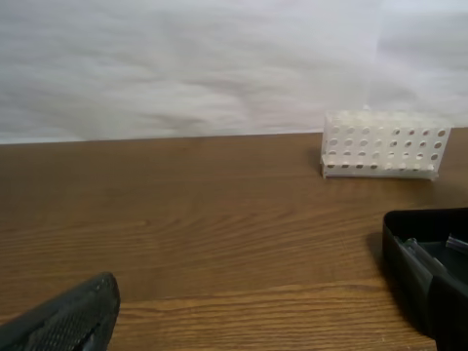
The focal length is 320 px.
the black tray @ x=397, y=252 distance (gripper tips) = 25 cm
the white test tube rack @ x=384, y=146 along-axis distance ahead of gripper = 39 cm
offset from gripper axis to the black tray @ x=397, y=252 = right 11 cm, then down 13 cm
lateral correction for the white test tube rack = right
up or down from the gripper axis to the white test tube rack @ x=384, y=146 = down
